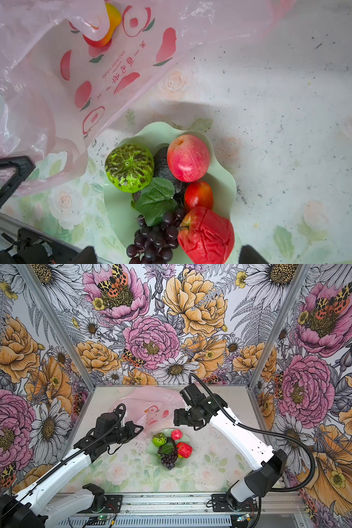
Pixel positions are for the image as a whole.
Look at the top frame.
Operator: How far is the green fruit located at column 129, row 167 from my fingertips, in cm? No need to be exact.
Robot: 18 centimetres
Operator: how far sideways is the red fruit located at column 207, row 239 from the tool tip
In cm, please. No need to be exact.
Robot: right by 5 centimetres
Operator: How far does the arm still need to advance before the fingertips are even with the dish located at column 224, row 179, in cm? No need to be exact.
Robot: 16 centimetres
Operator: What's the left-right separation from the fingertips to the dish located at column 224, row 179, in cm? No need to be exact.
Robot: right by 9 centimetres
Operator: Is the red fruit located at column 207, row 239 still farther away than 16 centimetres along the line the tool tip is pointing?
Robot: no
